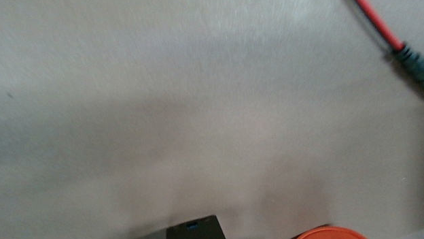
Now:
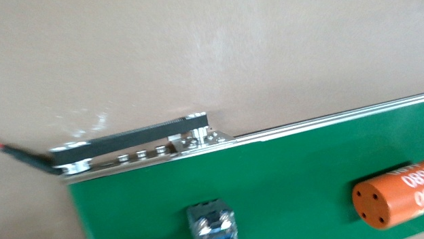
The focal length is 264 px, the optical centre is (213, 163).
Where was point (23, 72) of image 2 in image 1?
out of view
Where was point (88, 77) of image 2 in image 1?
out of view
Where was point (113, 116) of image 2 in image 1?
out of view
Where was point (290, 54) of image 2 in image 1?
out of view
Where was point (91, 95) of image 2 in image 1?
out of view
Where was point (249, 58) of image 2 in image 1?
out of view
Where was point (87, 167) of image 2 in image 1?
out of view
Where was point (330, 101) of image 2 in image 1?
out of view
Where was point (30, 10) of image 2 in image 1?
out of view
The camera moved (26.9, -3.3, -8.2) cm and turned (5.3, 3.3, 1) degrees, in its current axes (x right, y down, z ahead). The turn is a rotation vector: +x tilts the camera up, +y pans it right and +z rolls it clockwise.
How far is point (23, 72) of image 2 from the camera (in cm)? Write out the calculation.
Match in image 1: out of view, so can't triangulate
Depth by eye ≈ 22.1 cm
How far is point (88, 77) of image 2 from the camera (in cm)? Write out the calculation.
Match in image 1: out of view, so can't triangulate
Depth by eye ≈ 23.5 cm
